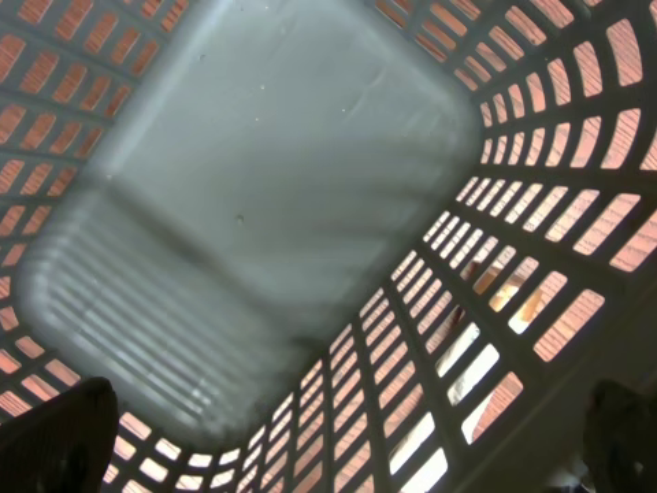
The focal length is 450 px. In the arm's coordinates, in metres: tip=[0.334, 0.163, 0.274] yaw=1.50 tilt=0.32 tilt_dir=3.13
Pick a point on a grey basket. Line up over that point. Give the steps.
Grey basket: at (598, 240)
Where the gripper would land: (349, 245)
Offset right in the image ≈ 0.090 m
Offset up in the image ≈ 0.028 m
Image right, in the arm's axes = (cos(yaw), sin(yaw)) = (cos(1.50), sin(1.50)) = (0.071, 0.997)
Image up, in the arm's axes = (-sin(yaw), cos(yaw)) = (-0.997, 0.071)
Move = offset right · image right + offset up · image up = 0.090 · (0.071, 0.997) + 0.028 · (-0.997, 0.071) = (-0.022, 0.092) m
Goal = tip + move = (0.334, 0.163) + (-0.022, 0.092) = (0.312, 0.255) m
Length of the move = √((-0.022)² + 0.092²) = 0.095 m
Already lined up (within 0.02 m)? 0.095 ≥ 0.02, so no
